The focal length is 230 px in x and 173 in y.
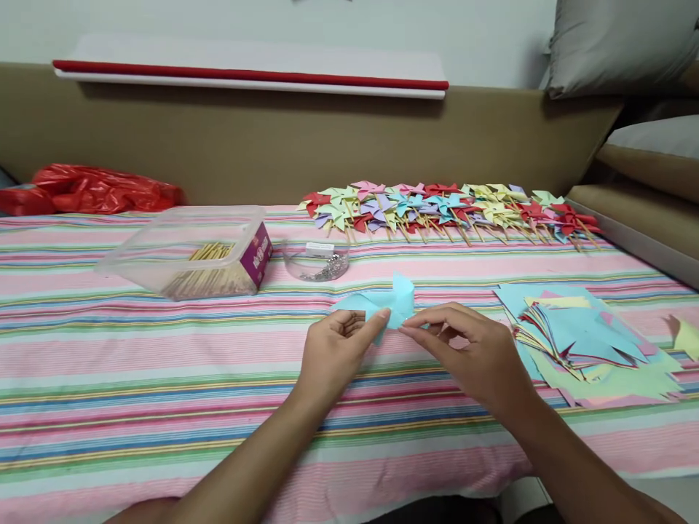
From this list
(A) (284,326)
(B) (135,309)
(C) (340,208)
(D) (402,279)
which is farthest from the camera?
(C) (340,208)

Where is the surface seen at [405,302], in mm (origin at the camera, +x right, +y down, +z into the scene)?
(65, 62, 260)

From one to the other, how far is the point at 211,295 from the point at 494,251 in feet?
1.806

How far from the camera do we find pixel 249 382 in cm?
29.2

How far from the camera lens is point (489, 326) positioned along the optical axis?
0.576 ft

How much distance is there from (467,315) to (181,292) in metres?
0.427

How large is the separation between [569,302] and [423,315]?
317mm

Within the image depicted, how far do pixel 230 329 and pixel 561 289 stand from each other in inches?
21.54

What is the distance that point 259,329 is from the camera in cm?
35.0

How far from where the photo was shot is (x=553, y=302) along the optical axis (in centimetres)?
33.7

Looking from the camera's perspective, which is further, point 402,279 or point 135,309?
point 135,309

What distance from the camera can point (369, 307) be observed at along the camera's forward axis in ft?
0.846

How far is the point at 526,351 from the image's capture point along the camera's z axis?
11.10 inches

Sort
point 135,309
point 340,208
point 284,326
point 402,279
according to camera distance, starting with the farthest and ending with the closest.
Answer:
point 340,208 > point 135,309 > point 284,326 > point 402,279

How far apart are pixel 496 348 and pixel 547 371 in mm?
184

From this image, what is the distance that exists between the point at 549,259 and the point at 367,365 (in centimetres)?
45.5

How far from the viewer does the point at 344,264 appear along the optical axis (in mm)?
471

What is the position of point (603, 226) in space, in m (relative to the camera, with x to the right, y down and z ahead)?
(0.610, -0.113, 0.477)

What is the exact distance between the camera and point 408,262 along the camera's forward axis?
1.473ft

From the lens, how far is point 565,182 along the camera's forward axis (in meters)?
0.630

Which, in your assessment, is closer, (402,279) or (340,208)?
(402,279)

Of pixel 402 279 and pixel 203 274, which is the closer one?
pixel 402 279

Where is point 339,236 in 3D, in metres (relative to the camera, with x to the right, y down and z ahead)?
(-0.020, -0.081, 0.565)
